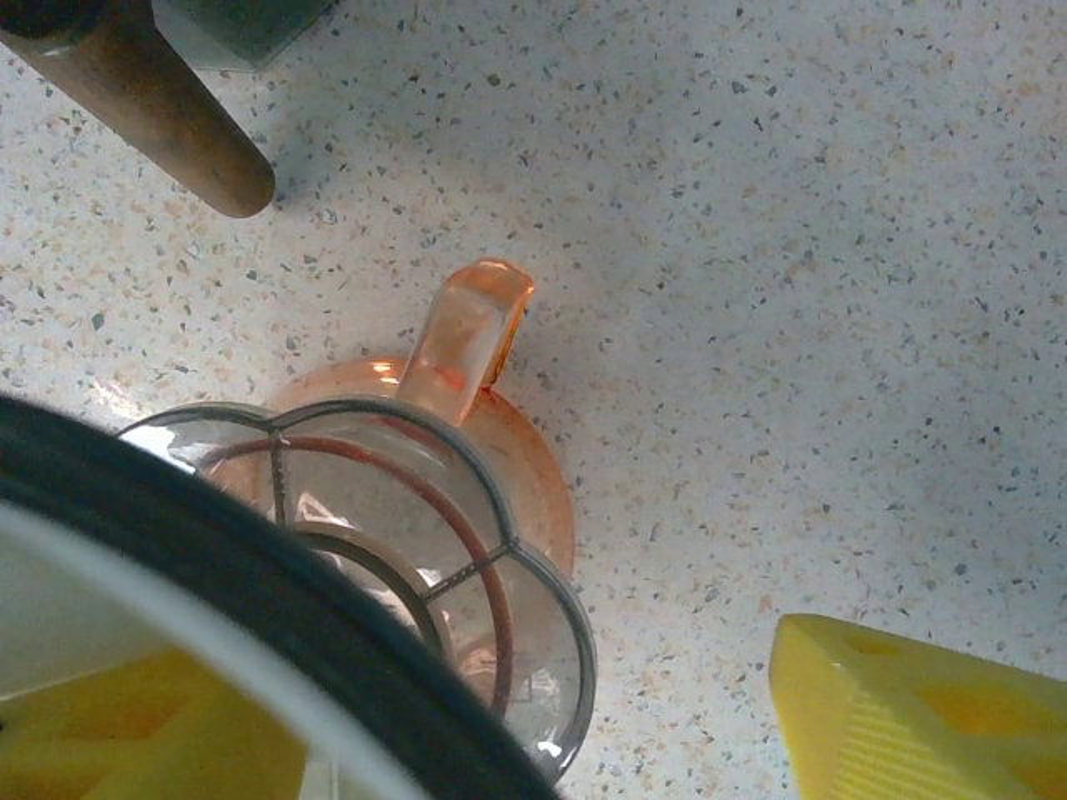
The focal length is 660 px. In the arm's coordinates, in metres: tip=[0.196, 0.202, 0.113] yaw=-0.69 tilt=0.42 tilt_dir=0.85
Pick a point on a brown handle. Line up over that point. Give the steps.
Brown handle: pixel (105, 54)
Going straight down, the gripper lands at: (544, 612)
Offset right in the picture: about -0.069 m
Offset up in the picture: about 0.092 m
Picture right, in the arm's axes = (cos(yaw), sin(yaw)) = (cos(-0.69), sin(-0.69)) = (0.771, -0.637)
Picture up, in the arm's axes = (-sin(yaw), cos(yaw)) = (0.637, 0.771)
Move = offset right * picture right + offset up * picture up = -0.069 * (0.771, -0.637) + 0.092 * (0.637, 0.771) = (0.005, 0.115) m
Goal = tip + move = (0.196, 0.202) + (0.005, 0.115) = (0.201, 0.317) m
Distance to move = sqrt(0.005^2 + 0.115^2) = 0.115 m
Lined up before moving (within 0.02 m)? 0.115 >= 0.02, so no
